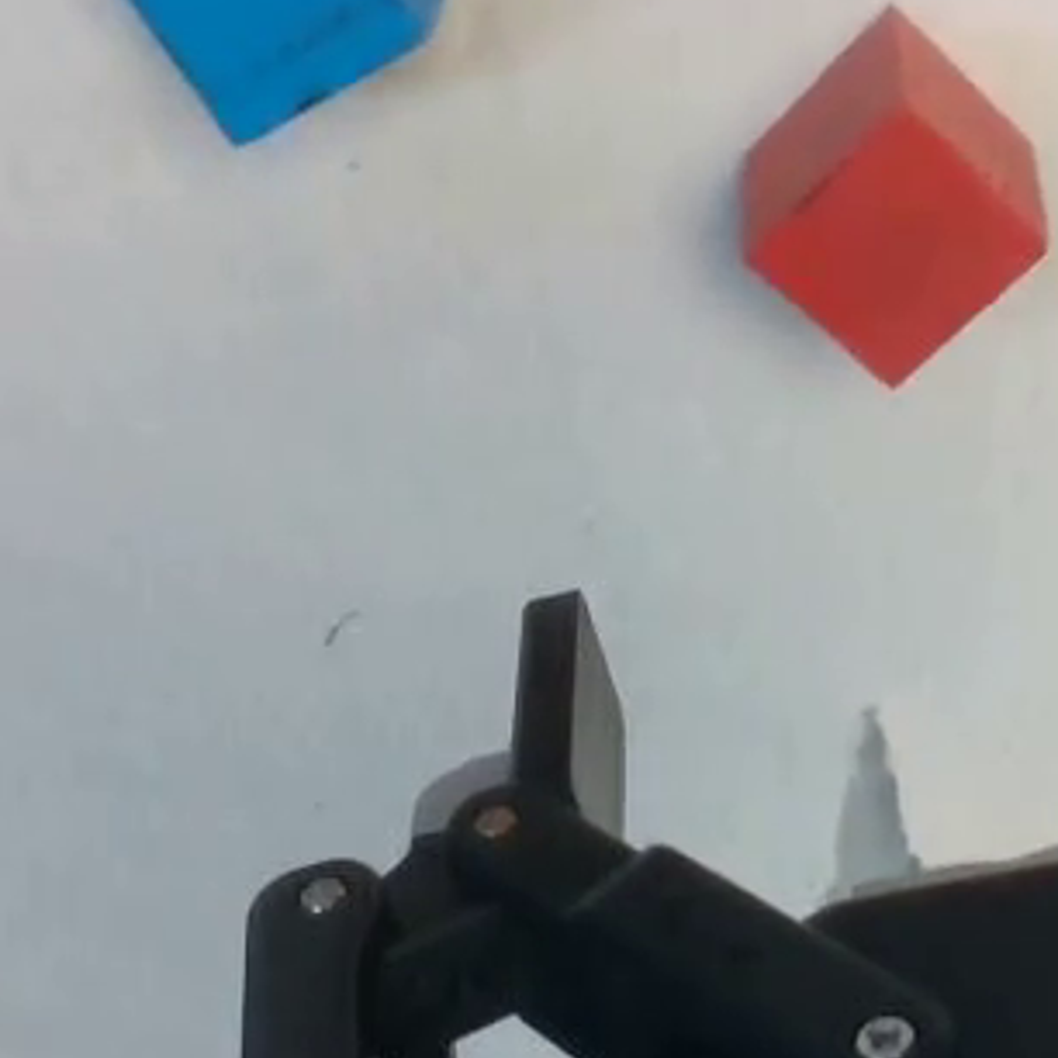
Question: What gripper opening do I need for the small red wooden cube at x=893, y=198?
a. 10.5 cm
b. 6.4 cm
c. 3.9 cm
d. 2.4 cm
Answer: b.

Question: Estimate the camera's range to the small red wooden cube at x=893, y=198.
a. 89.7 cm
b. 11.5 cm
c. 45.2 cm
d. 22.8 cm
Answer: c.

